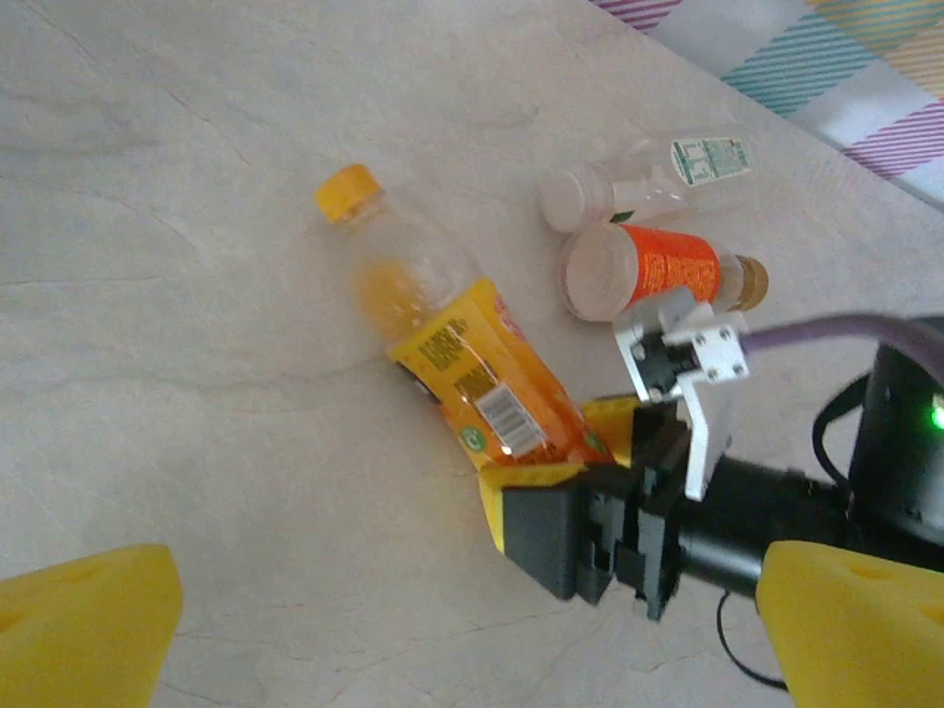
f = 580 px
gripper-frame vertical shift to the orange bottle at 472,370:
Down by 2.0 inches
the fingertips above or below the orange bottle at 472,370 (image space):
Below
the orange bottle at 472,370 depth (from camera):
10.6 inches
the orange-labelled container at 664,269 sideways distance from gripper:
Right by 4.5 inches
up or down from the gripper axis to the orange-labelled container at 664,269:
Down
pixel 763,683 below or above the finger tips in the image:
Below
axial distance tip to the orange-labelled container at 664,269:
9.9 inches
